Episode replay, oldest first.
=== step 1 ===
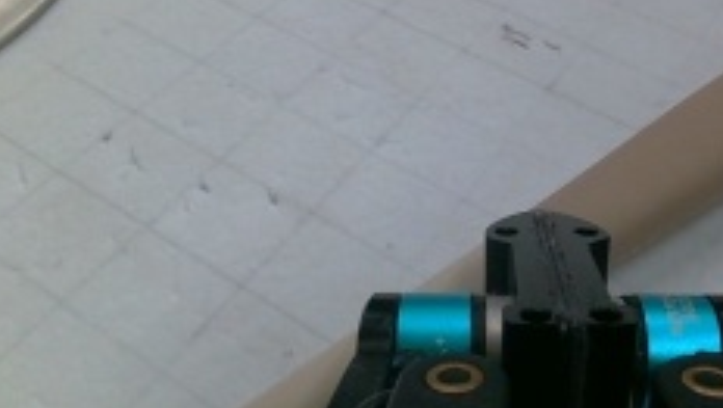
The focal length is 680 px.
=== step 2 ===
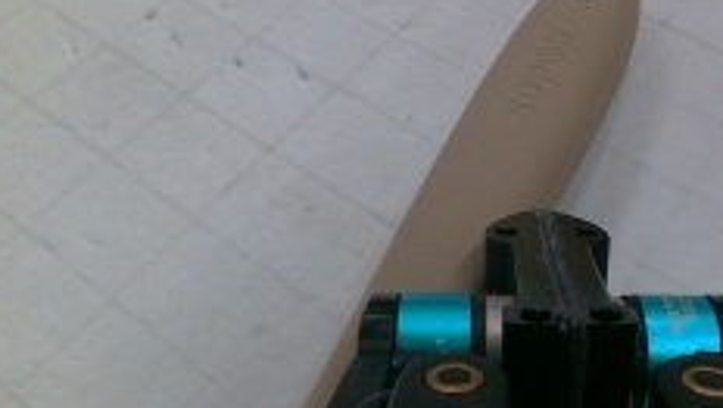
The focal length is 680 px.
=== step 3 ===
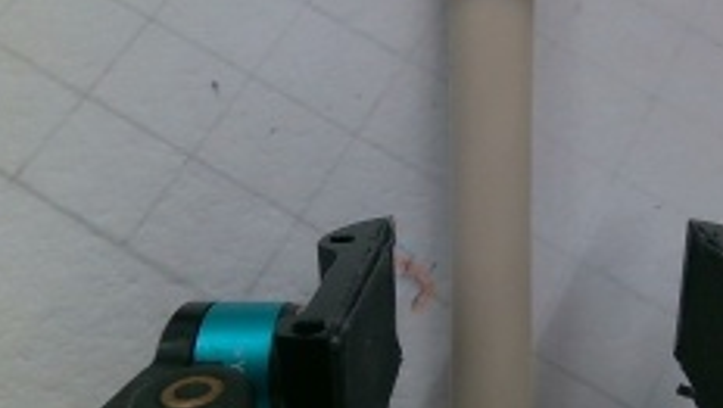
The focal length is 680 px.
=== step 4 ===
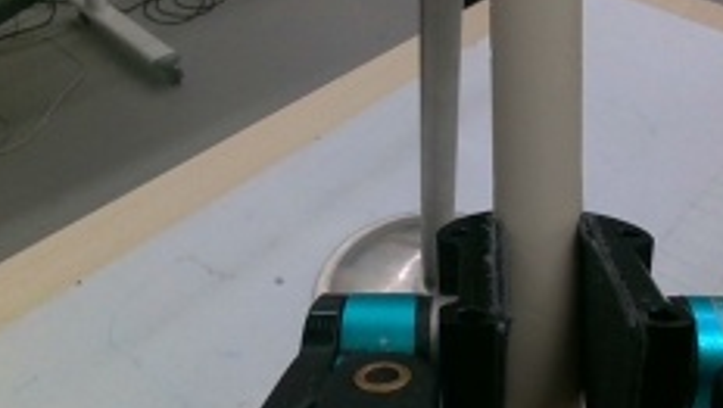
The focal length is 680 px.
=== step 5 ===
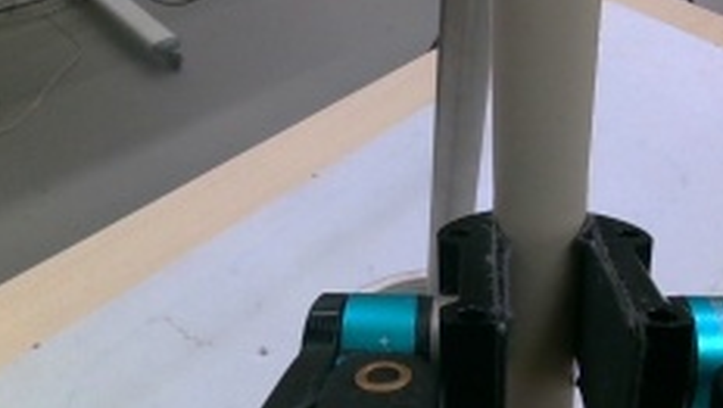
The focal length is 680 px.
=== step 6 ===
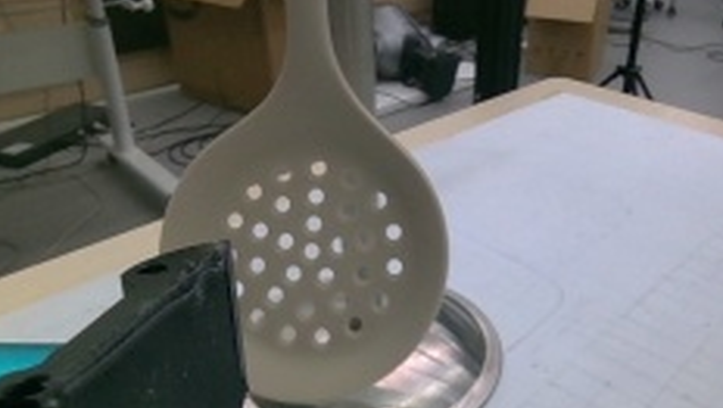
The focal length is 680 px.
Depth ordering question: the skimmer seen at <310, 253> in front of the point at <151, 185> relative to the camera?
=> Yes.
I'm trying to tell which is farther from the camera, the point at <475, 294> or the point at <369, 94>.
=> The point at <475, 294>.
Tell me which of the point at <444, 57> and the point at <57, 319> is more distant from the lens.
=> The point at <444, 57>.
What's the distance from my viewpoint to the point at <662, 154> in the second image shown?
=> Roughly 13 centimeters.
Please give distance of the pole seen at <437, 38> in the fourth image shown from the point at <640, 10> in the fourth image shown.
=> Roughly 49 centimeters.
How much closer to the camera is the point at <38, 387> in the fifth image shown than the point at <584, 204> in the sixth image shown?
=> 14 centimeters.
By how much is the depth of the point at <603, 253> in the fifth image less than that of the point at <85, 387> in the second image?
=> 2 centimeters.
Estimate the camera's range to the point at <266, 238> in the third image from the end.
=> Roughly 47 centimeters.
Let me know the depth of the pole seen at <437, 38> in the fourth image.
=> Roughly 30 centimeters.
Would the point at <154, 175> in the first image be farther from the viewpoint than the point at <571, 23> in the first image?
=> No.
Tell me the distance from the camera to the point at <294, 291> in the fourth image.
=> Roughly 43 centimeters.
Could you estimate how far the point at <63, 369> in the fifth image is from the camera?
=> Roughly 38 centimeters.
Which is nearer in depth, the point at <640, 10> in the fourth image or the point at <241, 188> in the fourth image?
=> The point at <241, 188> in the fourth image.
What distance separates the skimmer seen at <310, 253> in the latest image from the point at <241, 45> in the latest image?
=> Roughly 226 centimeters.
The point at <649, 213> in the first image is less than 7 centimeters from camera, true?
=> No.
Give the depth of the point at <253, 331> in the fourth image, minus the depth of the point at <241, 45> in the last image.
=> -201 centimeters.
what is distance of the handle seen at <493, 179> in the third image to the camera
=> Roughly 13 centimeters.
